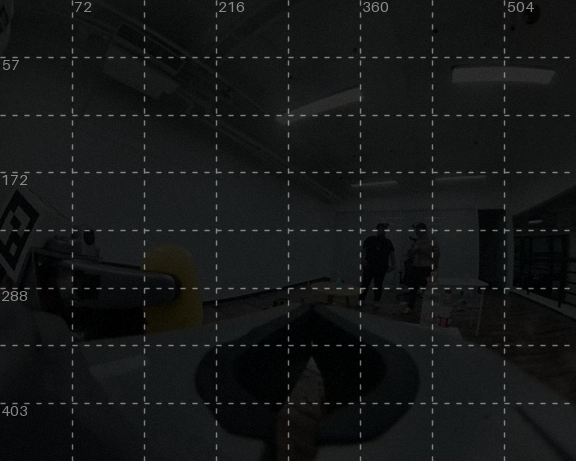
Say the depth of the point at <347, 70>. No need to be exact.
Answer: Its depth is about 2.0 m.
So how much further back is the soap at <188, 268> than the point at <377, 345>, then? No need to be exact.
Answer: The soap at <188, 268> is 0.1 m farther back.
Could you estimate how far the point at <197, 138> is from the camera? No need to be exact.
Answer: 2.6 m from the camera.
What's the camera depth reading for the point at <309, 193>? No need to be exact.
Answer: Maybe 5.0 m.
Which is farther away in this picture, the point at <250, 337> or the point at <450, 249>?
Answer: Farther: the point at <450, 249>
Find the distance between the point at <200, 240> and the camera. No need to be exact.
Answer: 2.8 m from the camera.
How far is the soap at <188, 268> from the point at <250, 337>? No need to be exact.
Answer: Around 0.1 m, point to point.
